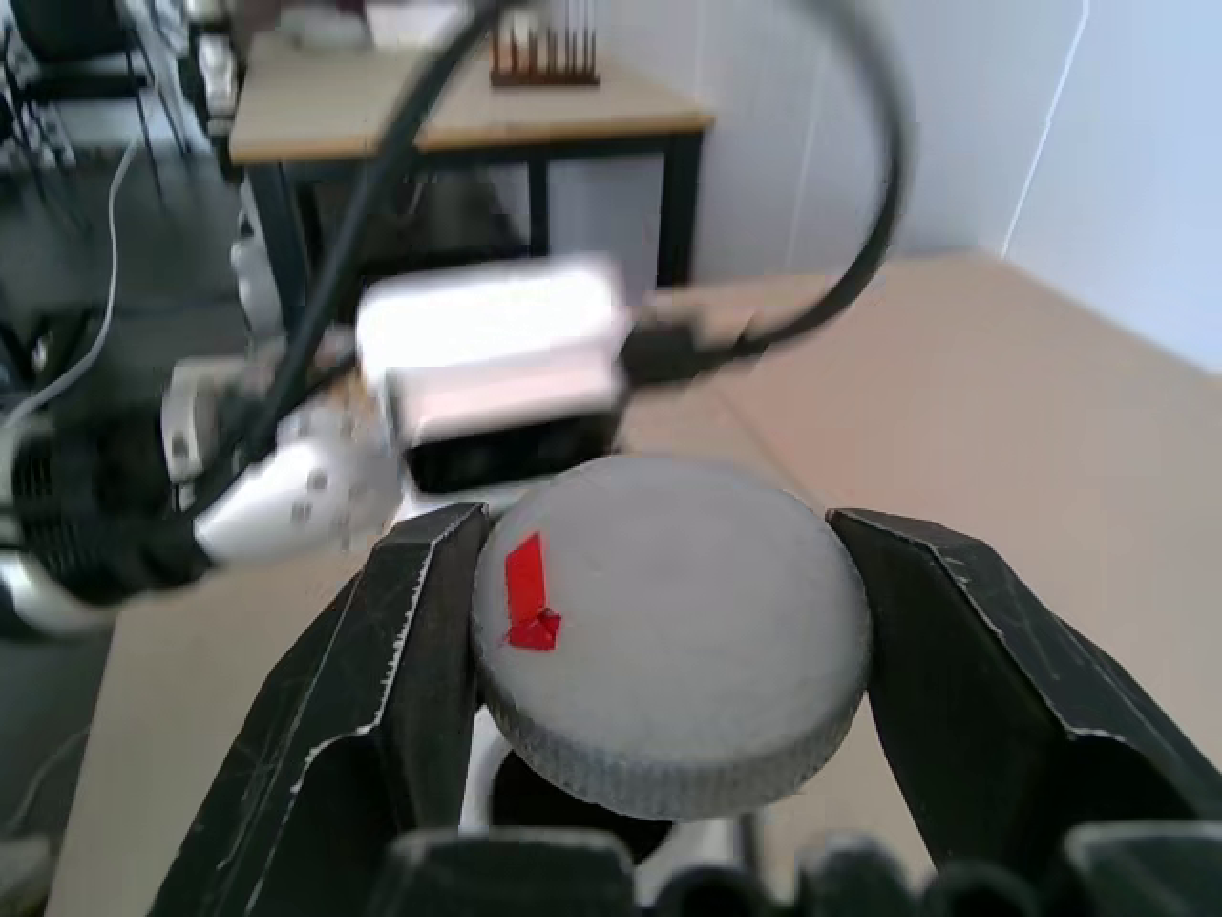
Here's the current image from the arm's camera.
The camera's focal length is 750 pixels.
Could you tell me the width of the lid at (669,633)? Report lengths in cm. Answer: Around 4.5 centimetres across.
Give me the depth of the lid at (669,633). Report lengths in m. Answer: 0.083 metres, roughly.
